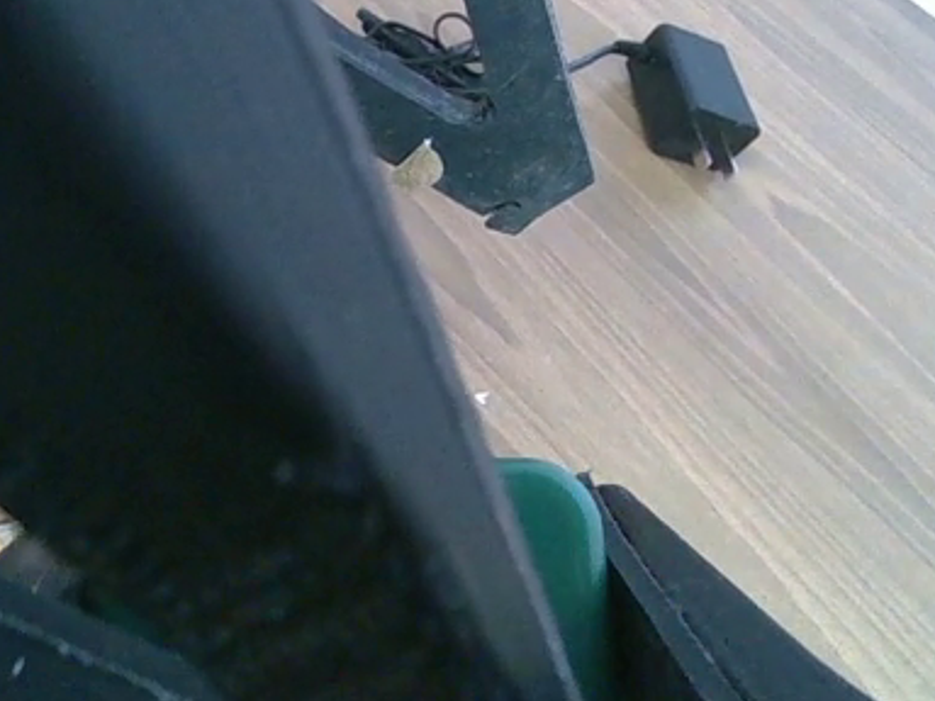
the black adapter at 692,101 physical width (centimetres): 4.0
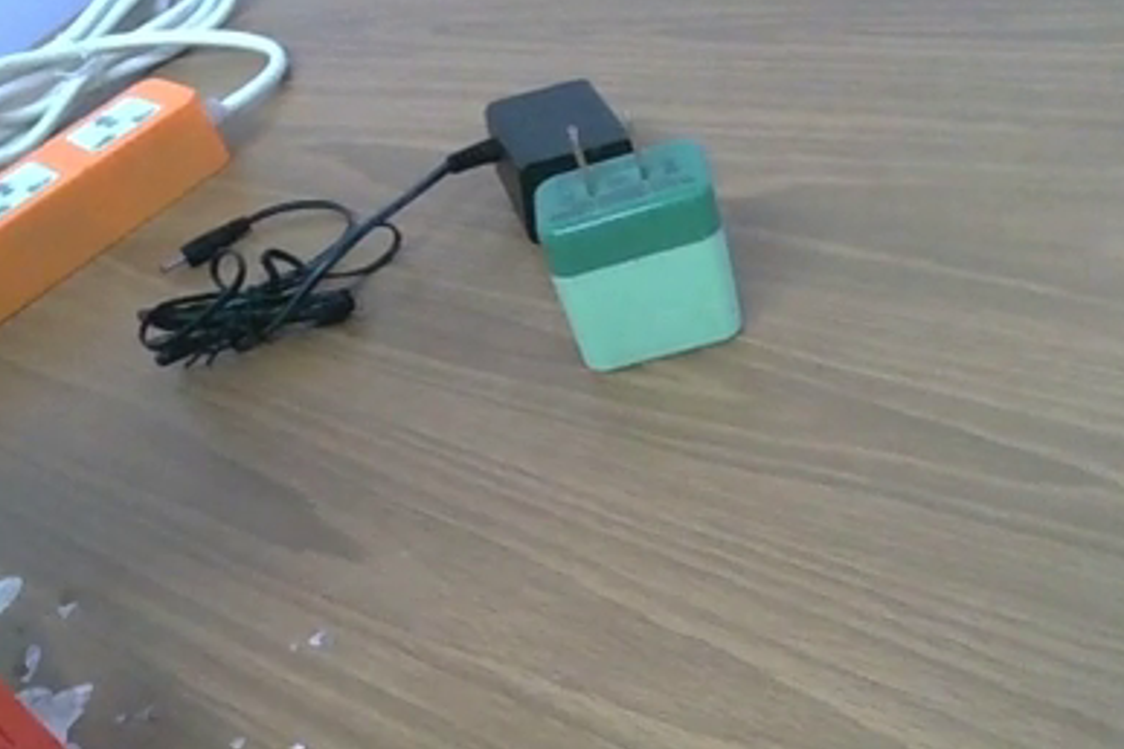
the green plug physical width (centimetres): 4.0
